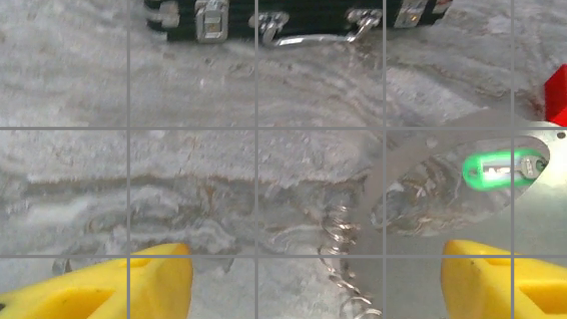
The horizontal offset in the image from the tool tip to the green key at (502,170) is eleven centimetres right.
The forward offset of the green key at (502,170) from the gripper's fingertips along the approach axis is thirteen centimetres.
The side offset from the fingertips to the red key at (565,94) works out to twenty-four centimetres right.
